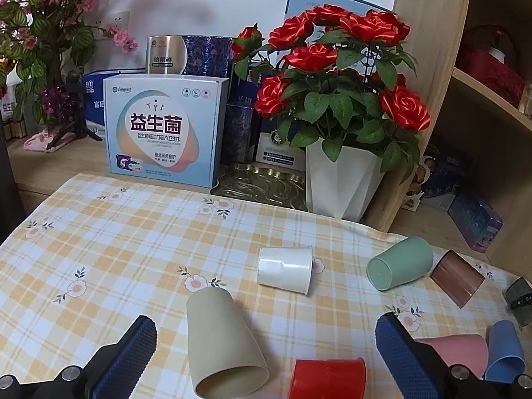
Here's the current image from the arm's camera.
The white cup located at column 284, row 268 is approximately 65 mm in width.
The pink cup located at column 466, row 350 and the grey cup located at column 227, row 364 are 278 mm apart.
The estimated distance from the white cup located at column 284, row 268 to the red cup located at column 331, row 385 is 155 mm.
